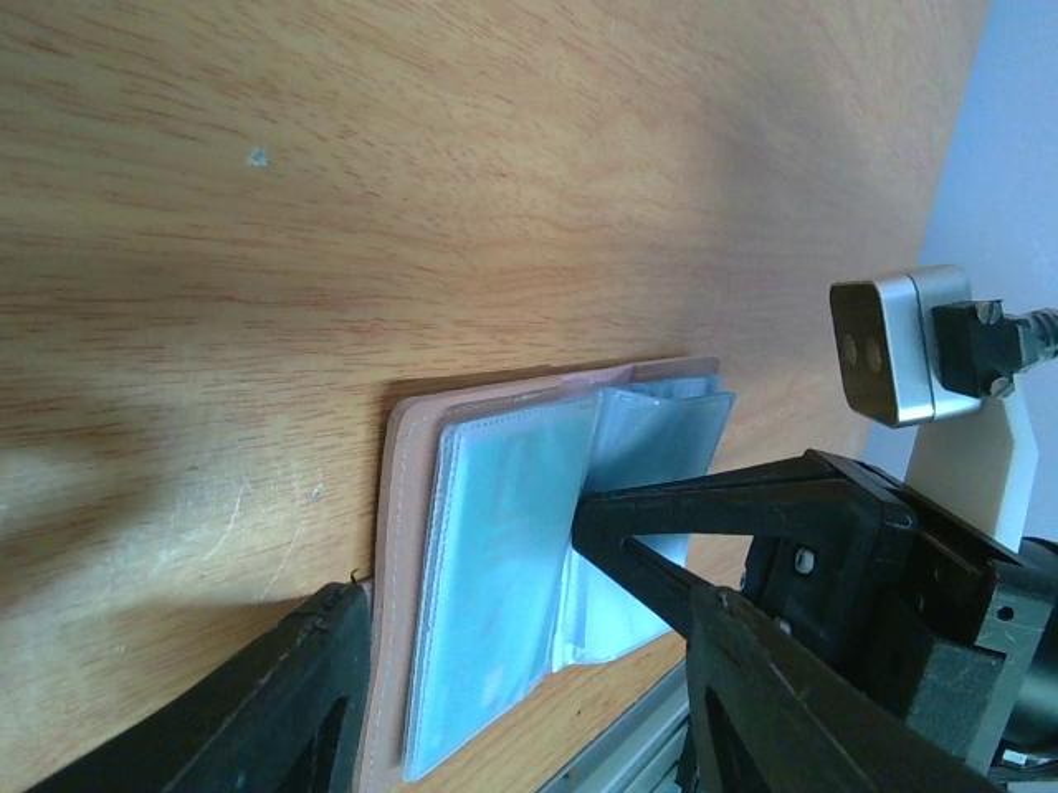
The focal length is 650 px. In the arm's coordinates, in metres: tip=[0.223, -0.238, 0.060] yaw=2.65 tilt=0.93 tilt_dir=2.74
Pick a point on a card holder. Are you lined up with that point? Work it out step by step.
Card holder: at (516, 607)
Spot straight below the gripper: (313, 505)
Error right in the image ~ 0.052 m
Error up in the image ~ -0.054 m
Image right, in the arm's axes = (cos(yaw), sin(yaw)) = (cos(2.65), sin(2.65)) = (-0.882, 0.472)
Image up, in the arm's axes = (-sin(yaw), cos(yaw)) = (-0.472, -0.882)
Move = error right * image right + error up * image up = 0.052 * (-0.882, 0.472) + (-0.054) * (-0.472, -0.882) = (-0.020, 0.072) m
Goal = tip + move = (0.223, -0.238) + (-0.020, 0.072) = (0.203, -0.166) m
Distance to move = sqrt((-0.020)**2 + 0.072**2) = 0.075 m
Lined up (within 0.02 m)? 0.075 >= 0.02, so no
